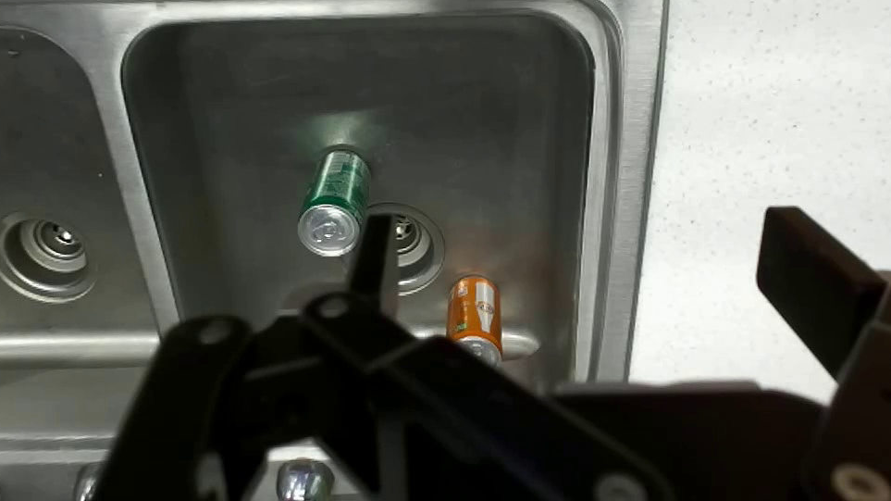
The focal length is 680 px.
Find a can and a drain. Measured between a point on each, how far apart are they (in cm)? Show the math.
Can: pixel (336, 198), depth: about 60.7 cm
Drain: pixel (40, 256), depth: about 73.2 cm
Offset in the image plane: about 34.6 cm
Depth offset = 73.2 - 60.7 = 12.5 cm
Total distance = sqrt(offset in the image plane^2 + depth offset^2) = sqrt(34.6^2 + 12.5^2) = 36.8 cm
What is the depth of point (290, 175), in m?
0.670
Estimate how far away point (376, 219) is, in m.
0.153
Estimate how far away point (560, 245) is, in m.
0.618
